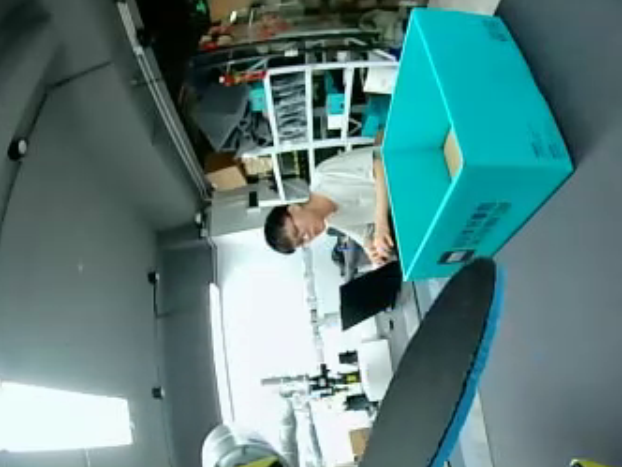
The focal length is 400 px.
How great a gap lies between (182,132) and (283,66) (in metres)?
1.870

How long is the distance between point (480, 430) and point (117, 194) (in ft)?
15.172

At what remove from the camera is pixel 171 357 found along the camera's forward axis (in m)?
4.798

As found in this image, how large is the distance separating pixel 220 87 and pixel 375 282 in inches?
109.63

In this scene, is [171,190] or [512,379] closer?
[512,379]

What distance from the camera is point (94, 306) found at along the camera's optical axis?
361.0 centimetres

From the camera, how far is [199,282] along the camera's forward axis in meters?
5.117

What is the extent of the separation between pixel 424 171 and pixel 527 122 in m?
0.390

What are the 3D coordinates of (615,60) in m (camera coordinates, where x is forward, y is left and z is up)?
(0.278, -0.272, 0.194)

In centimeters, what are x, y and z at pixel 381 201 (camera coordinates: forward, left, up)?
(153.6, -27.1, 12.7)

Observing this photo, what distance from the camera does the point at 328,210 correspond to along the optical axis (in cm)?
173.6

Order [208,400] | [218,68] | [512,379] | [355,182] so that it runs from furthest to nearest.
[208,400], [218,68], [355,182], [512,379]

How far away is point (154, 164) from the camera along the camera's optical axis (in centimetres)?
432.0

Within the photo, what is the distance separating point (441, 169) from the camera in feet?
2.578

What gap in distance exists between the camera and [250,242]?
17.011 ft

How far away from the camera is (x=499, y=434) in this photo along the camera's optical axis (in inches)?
24.08

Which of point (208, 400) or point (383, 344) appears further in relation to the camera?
point (208, 400)

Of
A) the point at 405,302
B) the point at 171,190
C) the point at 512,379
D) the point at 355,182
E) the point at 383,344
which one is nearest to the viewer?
the point at 512,379

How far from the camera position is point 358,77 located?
3.671m

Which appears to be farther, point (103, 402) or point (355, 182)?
point (103, 402)

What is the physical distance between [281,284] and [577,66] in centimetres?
462.8

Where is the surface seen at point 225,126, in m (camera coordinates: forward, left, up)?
(3.634, 0.850, 1.026)

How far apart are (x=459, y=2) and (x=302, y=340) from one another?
12.472 feet
